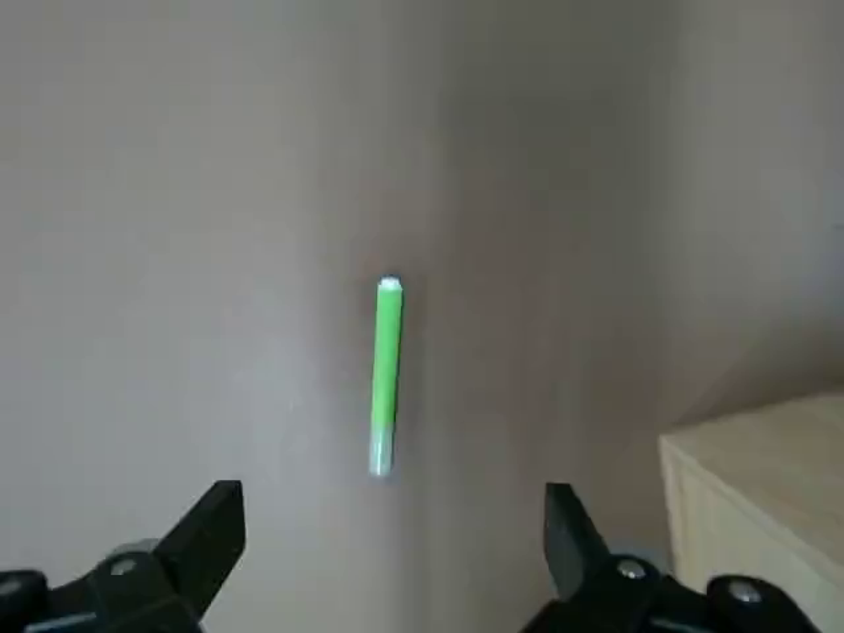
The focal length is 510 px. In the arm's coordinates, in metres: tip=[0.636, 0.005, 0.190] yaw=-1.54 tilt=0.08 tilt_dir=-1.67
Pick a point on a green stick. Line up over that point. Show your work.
Green stick: at (385, 375)
Where the gripper would land: (394, 362)
Offset right in the image ≈ -0.006 m
Offset up in the image ≈ -0.008 m
Image right, in the arm's axes = (cos(yaw), sin(yaw)) = (cos(-1.54), sin(-1.54)) = (0.031, -1.000)
Image up, in the arm's axes = (-sin(yaw), cos(yaw)) = (1.000, 0.031)
Move = offset right × image right + offset up × image up = -0.006 × (0.031, -1.000) + (-0.008) × (1.000, 0.031) = (-0.008, 0.006) m
Target = tip + move = (0.636, 0.005) + (-0.008, 0.006) = (0.628, 0.011) m
Length of the move = √((-0.008)² + 0.006²) = 0.010 m
Lined up before the move (within 0.02 m)? 0.010 < 0.02, so yes
